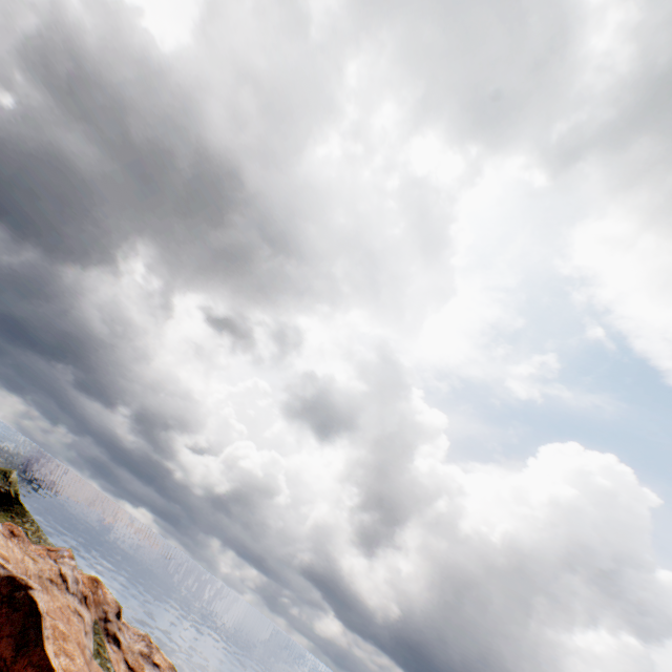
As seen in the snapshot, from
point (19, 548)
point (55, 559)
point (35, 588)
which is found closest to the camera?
point (35, 588)

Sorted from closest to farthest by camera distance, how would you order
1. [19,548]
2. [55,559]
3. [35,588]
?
[35,588]
[19,548]
[55,559]

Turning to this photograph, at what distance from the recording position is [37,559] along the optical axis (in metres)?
31.6

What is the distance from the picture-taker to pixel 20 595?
23891 mm

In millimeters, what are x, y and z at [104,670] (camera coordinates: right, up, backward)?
(-22804, -32939, -33094)

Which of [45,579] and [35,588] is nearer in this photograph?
[35,588]

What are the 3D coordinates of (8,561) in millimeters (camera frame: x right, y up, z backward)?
(-26116, -17983, -26828)

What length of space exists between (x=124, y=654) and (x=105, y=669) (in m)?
4.63

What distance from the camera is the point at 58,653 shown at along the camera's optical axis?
24859 mm

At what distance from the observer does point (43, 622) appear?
23891mm

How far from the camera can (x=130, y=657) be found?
124ft

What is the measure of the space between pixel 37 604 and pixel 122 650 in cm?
2056

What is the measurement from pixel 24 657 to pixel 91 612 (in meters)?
16.5

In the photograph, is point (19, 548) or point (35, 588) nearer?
point (35, 588)

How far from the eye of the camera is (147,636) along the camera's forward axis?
41.3m

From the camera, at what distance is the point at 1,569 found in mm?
24688

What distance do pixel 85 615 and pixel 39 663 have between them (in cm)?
1368

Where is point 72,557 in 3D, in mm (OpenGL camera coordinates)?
(-28377, -23846, -36250)

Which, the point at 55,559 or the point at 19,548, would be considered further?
the point at 55,559

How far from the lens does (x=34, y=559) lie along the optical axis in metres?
31.2

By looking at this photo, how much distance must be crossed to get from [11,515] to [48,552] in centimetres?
1079

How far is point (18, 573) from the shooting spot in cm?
2517

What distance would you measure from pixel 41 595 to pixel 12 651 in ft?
10.1
